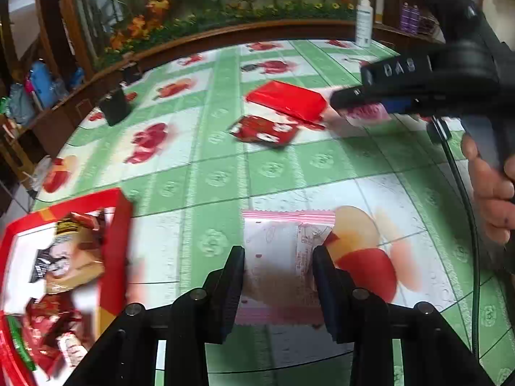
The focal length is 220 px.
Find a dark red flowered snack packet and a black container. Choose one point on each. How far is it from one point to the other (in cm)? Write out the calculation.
Dark red flowered snack packet: pixel (250, 129), depth ≈ 21.9 cm
Black container: pixel (115, 107), depth ≈ 29.9 cm
Difference across the image ≈ 27.7 cm
Depth difference = 29.9 - 21.9 = 8.0 cm
Straight-line distance = sqrt(difference across the image^2 + depth difference^2) = sqrt(27.7^2 + 8.0^2) = 28.8 cm
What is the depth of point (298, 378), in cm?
9.9
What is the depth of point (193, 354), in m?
0.046
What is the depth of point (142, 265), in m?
0.152
